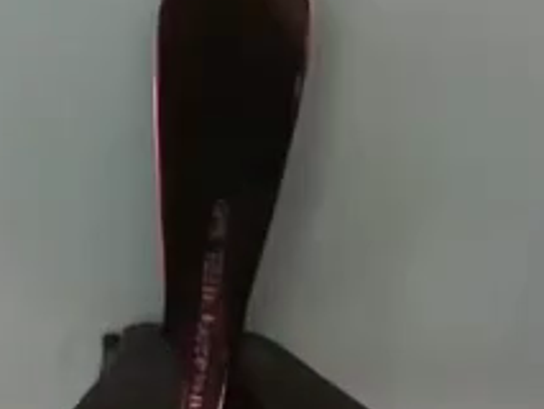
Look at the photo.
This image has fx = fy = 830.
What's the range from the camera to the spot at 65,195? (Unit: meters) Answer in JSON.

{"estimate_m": 0.080}

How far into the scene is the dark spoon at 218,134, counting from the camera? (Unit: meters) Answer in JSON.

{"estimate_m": 0.078}

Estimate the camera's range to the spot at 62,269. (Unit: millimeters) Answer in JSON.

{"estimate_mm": 83}

